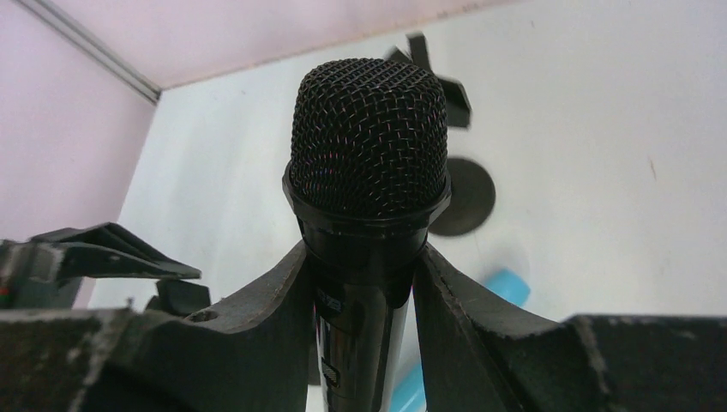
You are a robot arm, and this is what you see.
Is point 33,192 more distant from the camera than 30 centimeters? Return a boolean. true
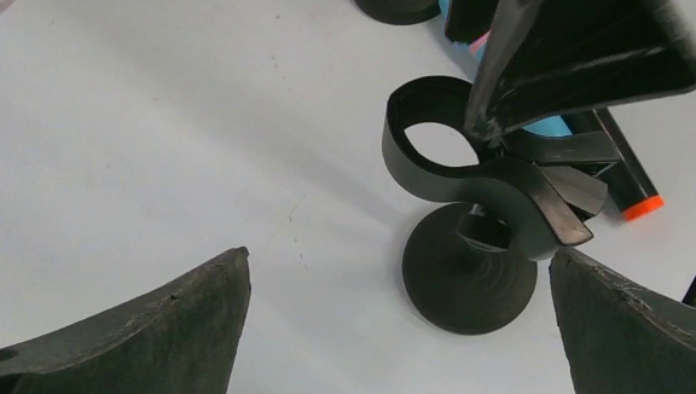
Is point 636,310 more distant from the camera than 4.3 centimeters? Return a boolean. true
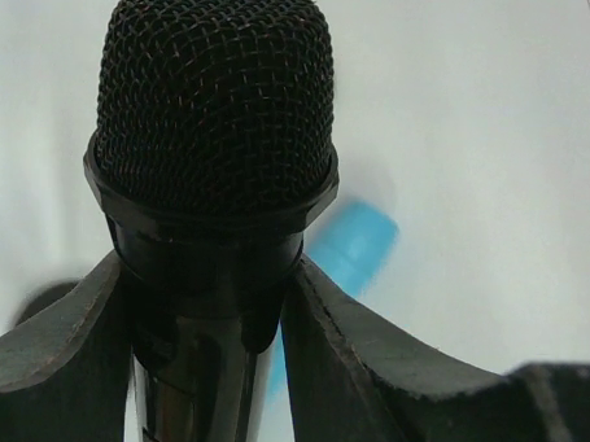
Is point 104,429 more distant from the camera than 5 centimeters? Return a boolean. true
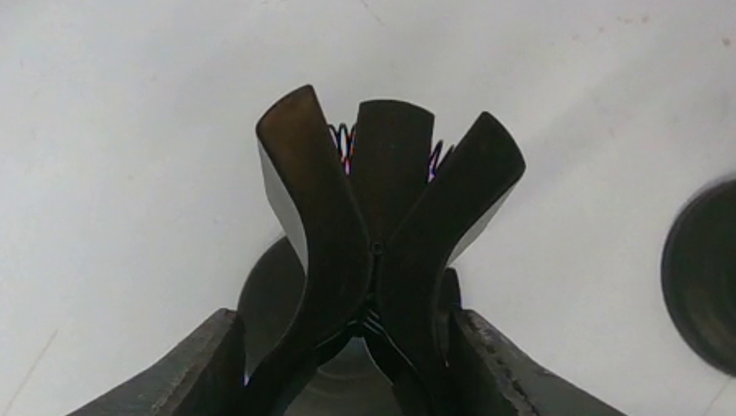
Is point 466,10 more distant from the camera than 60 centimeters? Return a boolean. false
